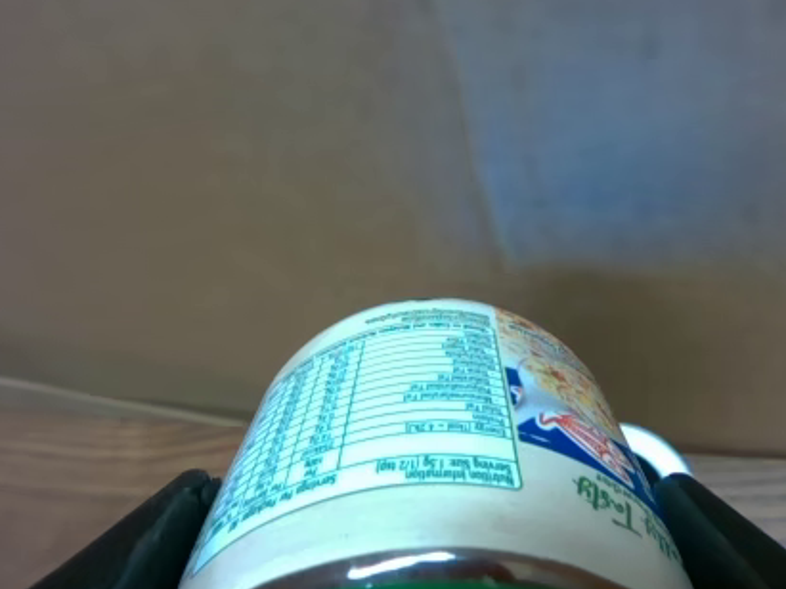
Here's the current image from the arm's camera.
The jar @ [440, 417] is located 2.4 cm from the end effector's fingertips.
